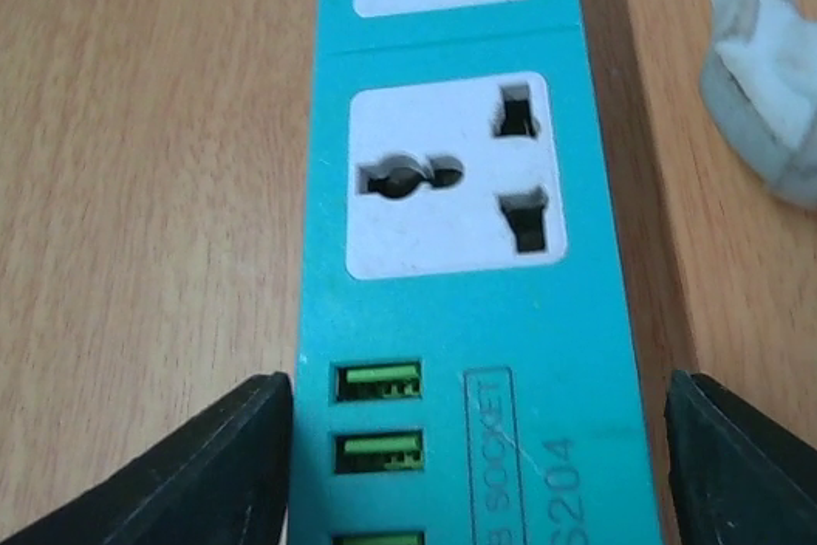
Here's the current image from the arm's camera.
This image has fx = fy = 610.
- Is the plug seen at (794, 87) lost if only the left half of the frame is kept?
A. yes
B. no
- A
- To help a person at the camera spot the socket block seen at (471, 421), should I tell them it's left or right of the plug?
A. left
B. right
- A
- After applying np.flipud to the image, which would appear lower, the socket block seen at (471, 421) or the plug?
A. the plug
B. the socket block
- A
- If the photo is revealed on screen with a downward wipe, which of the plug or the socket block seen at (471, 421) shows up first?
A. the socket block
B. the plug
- B
